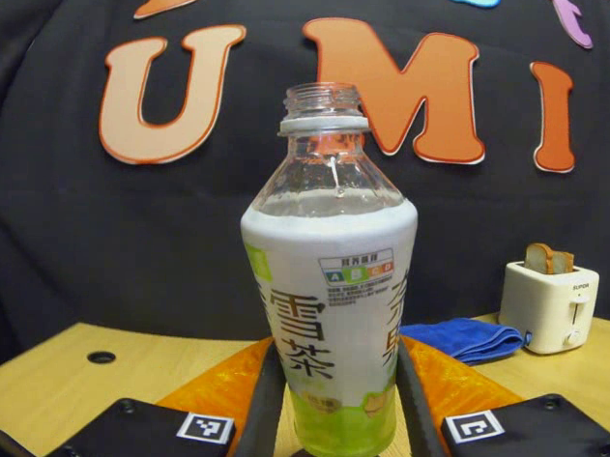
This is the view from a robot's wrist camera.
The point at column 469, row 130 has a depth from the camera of 48.1 centimeters.
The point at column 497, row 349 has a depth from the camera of 40.3 centimeters.
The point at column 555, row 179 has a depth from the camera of 49.8 centimeters.
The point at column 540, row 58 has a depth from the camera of 46.8 centimeters.
